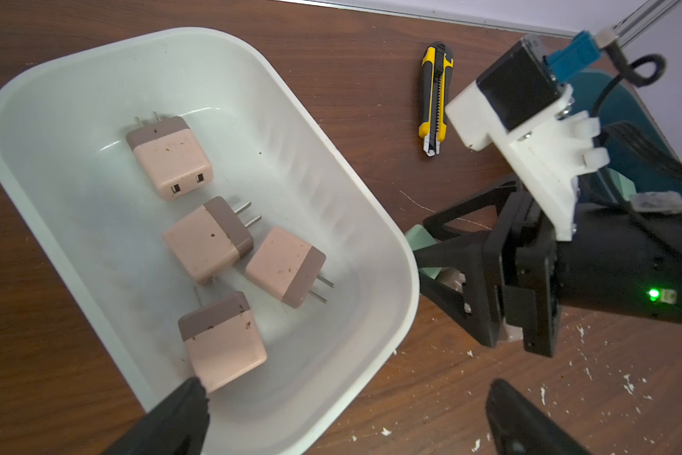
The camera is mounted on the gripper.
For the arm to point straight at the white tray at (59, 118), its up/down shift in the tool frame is 62 mm up.
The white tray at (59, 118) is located 223 mm from the end effector's fingertips.
